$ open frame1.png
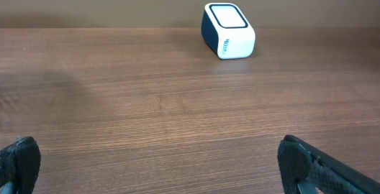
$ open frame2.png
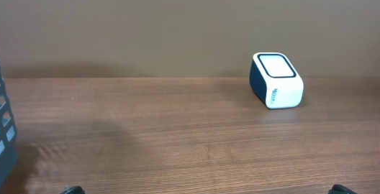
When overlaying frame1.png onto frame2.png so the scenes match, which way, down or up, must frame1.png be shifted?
down
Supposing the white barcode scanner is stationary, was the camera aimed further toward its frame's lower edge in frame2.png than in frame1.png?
no
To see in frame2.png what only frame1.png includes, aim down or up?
down
